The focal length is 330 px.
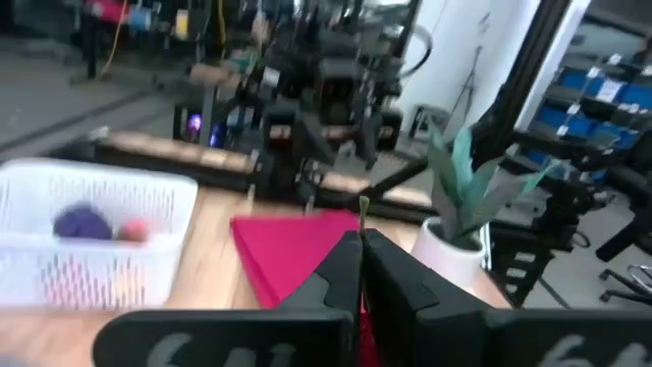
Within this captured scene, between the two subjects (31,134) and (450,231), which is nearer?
(450,231)

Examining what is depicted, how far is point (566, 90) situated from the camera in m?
4.36

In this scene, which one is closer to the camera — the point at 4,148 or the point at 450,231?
the point at 450,231

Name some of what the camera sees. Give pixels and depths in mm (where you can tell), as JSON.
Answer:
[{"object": "thin stem", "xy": [364, 208]}, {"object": "white perforated tupperware", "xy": [93, 250], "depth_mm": 277}]

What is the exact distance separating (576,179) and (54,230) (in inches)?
34.39

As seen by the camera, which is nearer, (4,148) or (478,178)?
(478,178)

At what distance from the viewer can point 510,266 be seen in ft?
2.33

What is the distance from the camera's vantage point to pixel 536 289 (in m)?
2.20

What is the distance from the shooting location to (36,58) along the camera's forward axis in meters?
4.17

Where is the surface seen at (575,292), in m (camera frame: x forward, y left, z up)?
(2.294, -1.728, -0.740)

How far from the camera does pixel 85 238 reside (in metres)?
0.36

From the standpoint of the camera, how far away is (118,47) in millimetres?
4253

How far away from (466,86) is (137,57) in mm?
4620

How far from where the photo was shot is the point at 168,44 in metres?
4.28

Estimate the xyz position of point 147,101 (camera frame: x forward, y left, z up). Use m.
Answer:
(3.716, 2.067, 0.968)

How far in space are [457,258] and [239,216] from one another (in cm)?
32.4

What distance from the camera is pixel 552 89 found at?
14.998 feet

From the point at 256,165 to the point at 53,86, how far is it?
13.225ft
